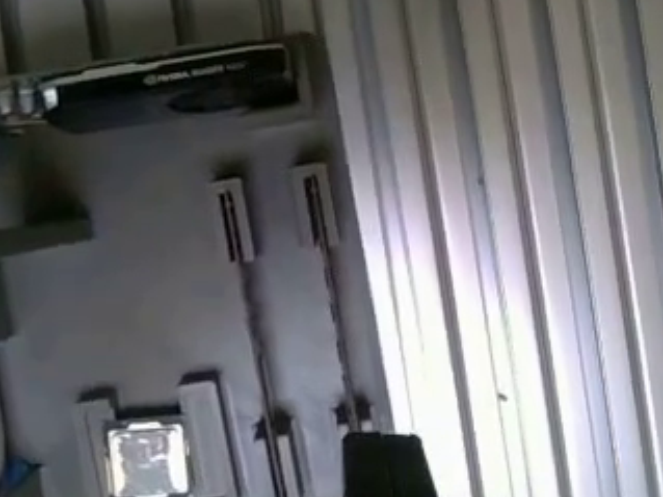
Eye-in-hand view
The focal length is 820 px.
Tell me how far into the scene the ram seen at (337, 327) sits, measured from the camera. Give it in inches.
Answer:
14.5 inches
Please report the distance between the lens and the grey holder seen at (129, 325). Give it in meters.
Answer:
0.366 meters
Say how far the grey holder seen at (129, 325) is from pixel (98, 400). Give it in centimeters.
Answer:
3.5 centimeters
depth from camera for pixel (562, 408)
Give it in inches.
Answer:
14.9 inches
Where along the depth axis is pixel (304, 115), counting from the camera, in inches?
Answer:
14.1 inches
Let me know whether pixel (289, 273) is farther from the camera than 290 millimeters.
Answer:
yep
